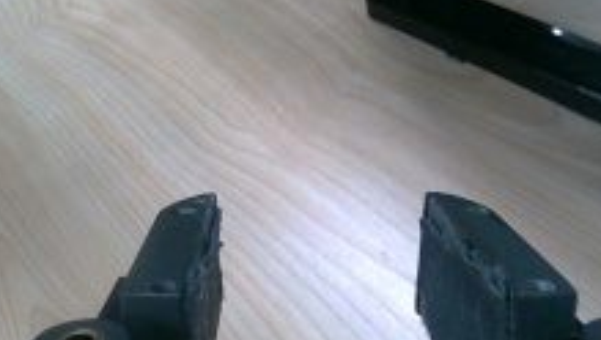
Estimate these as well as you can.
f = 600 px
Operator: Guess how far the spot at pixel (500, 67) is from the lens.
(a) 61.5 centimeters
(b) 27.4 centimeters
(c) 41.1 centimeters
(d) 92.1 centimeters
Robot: (b) 27.4 centimeters
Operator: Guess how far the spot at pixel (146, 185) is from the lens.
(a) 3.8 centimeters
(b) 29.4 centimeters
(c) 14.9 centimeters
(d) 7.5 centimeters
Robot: (b) 29.4 centimeters
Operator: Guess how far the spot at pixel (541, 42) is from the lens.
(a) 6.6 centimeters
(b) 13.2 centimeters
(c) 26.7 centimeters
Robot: (c) 26.7 centimeters
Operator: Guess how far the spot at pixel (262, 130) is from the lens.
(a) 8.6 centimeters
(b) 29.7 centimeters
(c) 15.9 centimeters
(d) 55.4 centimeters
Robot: (b) 29.7 centimeters
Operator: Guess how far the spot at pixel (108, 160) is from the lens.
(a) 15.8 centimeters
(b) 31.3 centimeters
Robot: (b) 31.3 centimeters
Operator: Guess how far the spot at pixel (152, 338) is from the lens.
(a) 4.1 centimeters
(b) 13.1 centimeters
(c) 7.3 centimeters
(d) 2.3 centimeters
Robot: (c) 7.3 centimeters
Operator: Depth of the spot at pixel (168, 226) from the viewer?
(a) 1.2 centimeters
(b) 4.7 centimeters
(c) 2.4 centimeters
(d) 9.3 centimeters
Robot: (d) 9.3 centimeters
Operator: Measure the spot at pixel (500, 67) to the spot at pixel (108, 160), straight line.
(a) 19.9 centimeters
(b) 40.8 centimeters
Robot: (a) 19.9 centimeters
